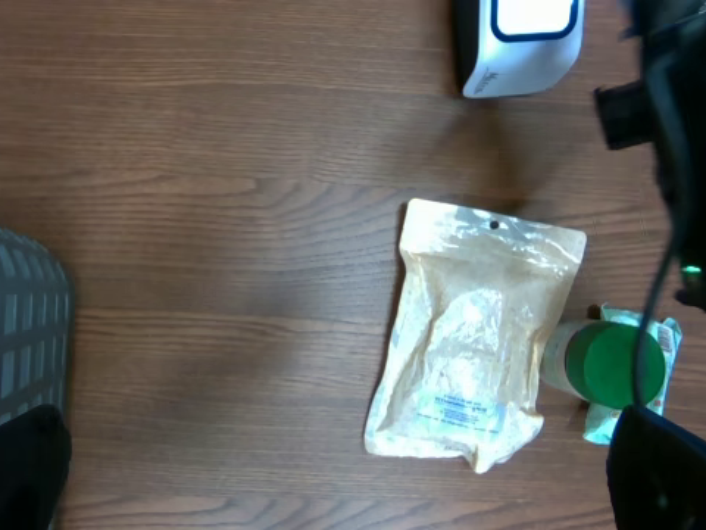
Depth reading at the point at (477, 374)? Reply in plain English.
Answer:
The point at (477, 374) has a depth from the camera of 41.9 centimeters.
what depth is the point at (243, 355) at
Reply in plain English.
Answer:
Along the camera's viewing axis, the point at (243, 355) is 41.8 centimeters out.
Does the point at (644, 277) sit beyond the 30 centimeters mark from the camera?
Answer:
yes
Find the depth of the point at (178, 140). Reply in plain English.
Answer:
Relative to the camera, the point at (178, 140) sits at a depth of 41.7 centimeters.
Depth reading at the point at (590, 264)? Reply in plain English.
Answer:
The camera is separated from the point at (590, 264) by 47.1 centimeters.
